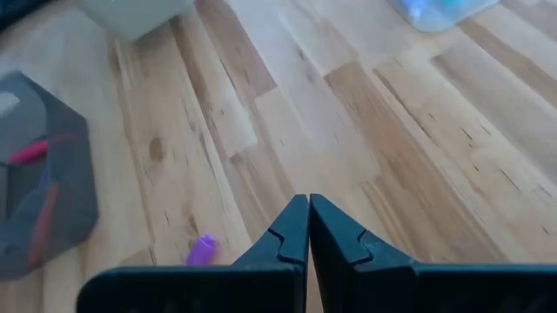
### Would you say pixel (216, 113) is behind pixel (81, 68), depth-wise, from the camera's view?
No

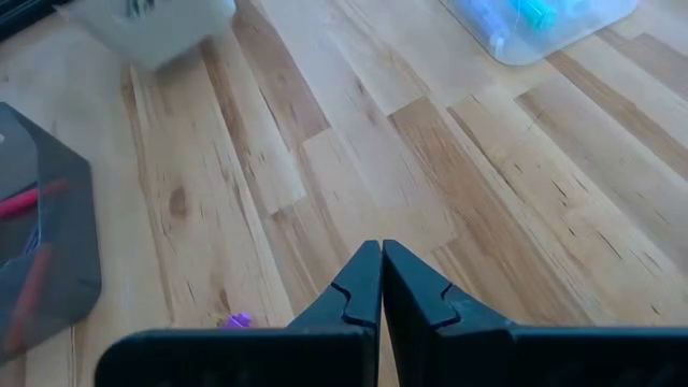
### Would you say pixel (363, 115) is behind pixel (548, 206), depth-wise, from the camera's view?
Yes

